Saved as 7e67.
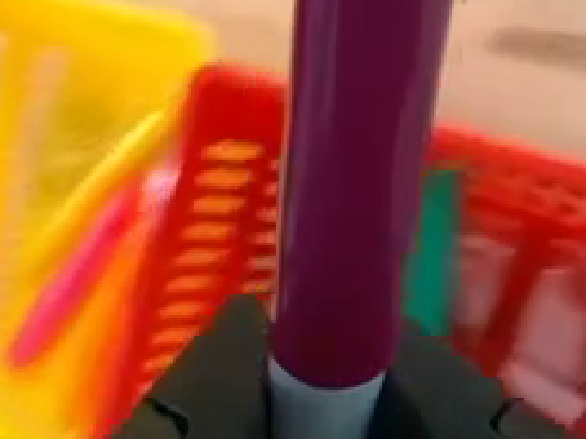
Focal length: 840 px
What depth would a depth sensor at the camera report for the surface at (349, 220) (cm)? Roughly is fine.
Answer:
7
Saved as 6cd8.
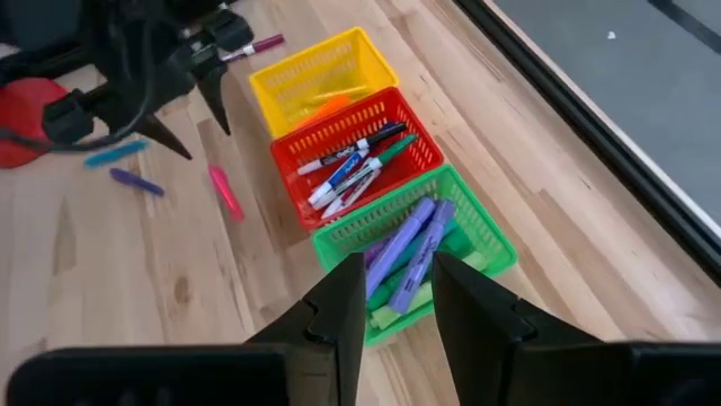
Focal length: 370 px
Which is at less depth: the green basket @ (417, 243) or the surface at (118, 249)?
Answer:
green basket @ (417, 243)
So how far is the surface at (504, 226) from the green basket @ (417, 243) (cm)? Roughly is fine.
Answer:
10
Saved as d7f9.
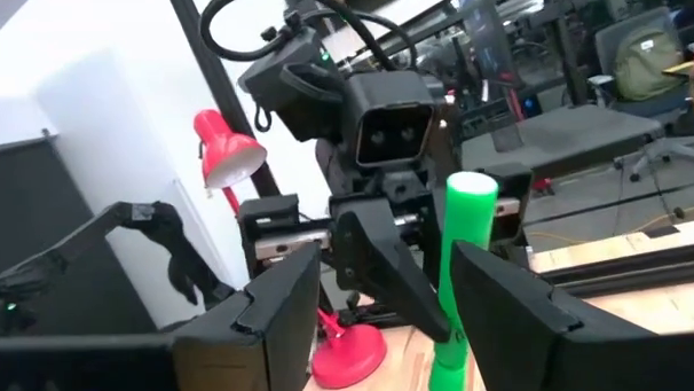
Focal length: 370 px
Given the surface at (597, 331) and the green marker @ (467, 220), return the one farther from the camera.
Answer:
green marker @ (467, 220)
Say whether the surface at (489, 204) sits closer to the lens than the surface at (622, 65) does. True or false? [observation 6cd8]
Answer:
true
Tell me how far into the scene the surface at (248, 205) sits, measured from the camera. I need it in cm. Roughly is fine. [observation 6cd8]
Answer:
43
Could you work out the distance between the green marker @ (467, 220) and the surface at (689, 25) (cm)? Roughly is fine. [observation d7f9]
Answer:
399
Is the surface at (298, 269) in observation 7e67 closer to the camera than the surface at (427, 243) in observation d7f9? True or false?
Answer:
true
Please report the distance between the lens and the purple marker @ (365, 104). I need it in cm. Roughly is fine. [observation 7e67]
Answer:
6
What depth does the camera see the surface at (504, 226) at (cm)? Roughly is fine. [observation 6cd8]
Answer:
38
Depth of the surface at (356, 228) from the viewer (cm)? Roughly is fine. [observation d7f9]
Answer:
20
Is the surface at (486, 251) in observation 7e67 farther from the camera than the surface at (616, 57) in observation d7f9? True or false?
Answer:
false
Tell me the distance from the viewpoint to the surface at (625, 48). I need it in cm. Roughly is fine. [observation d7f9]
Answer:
289
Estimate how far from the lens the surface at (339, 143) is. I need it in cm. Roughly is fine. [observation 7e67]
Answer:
6
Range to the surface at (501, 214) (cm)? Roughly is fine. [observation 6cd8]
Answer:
38
